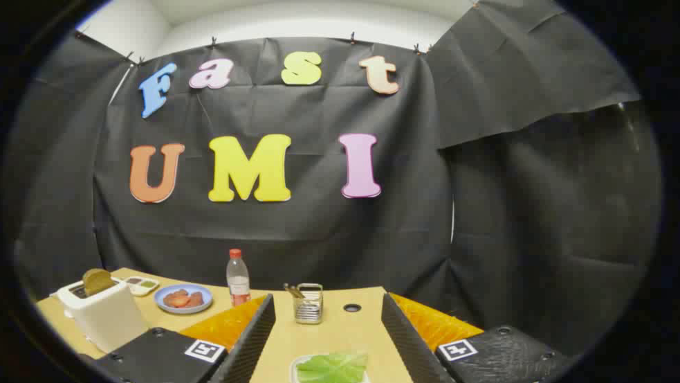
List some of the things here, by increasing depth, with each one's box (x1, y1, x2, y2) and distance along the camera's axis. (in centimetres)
1. red meat slice: [164, 290, 190, 308], 49.5 cm
2. plastic bottle: [226, 249, 250, 306], 51.8 cm
3. metal utensil holder: [293, 283, 323, 324], 52.3 cm
4. yellow letter: [208, 134, 291, 202], 88.7 cm
5. yellow letter: [281, 51, 322, 85], 90.3 cm
6. orange letter: [359, 55, 399, 94], 94.4 cm

